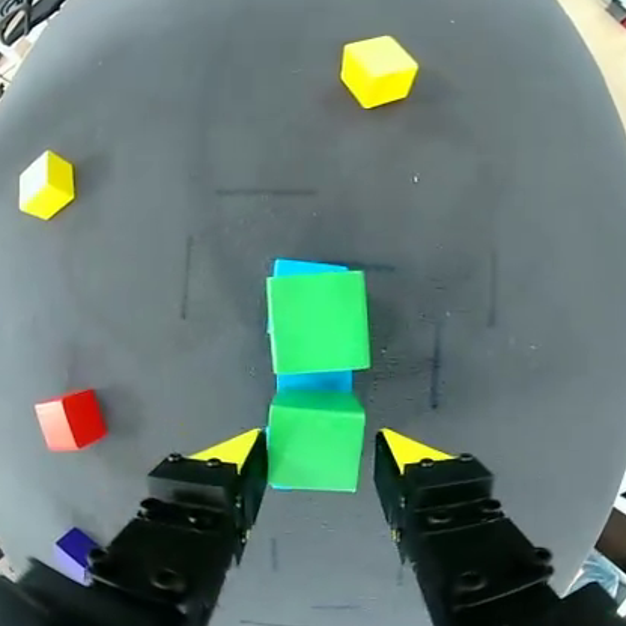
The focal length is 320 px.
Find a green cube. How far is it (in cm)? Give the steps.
Position in the image: (316, 310)
Edge pixels: (315, 273), (321, 371)
Span in pixels = sqrt((321 - 315)^2 + (371 - 273)^2) = 98 px
True span: about 2.9 cm
Depth = focal length * true span / span in pixels = 320 * 2.9 / 98 = 9.5 cm
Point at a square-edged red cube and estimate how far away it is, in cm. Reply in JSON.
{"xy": [69, 419], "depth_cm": 12.0}
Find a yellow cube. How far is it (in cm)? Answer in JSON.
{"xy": [379, 69], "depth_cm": 12.3}
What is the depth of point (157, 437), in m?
0.15
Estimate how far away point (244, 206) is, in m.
0.15
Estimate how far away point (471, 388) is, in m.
0.15
